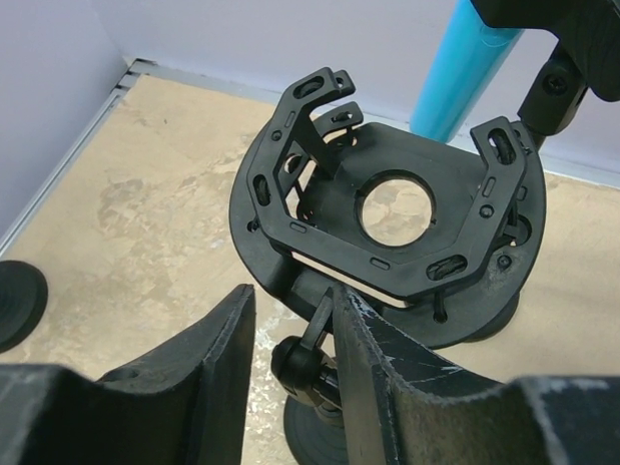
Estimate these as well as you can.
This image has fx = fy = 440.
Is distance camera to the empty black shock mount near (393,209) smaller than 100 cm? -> Yep
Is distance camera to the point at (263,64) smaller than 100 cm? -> Yep
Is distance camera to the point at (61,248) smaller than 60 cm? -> Yep
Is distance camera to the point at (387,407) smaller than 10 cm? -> Yep
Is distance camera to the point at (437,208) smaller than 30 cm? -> Yep
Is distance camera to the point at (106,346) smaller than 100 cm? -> Yep
